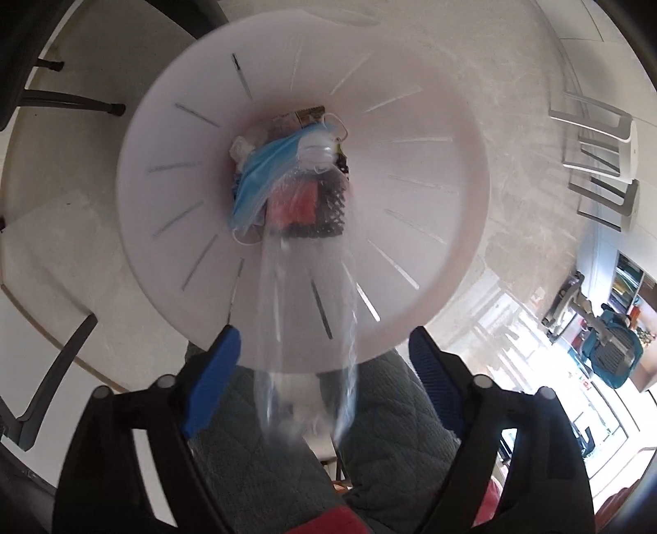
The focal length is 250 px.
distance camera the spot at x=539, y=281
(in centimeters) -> Approx. 104.2 centimeters.
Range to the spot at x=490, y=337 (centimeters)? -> Approx. 114.9 centimeters.
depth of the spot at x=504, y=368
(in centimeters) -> Approx. 114.0 centimeters.
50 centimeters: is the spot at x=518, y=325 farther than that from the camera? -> Yes.
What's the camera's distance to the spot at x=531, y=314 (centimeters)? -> Approx. 115.9 centimeters.
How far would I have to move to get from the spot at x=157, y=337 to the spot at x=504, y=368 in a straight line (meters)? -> Approx. 1.728 meters.
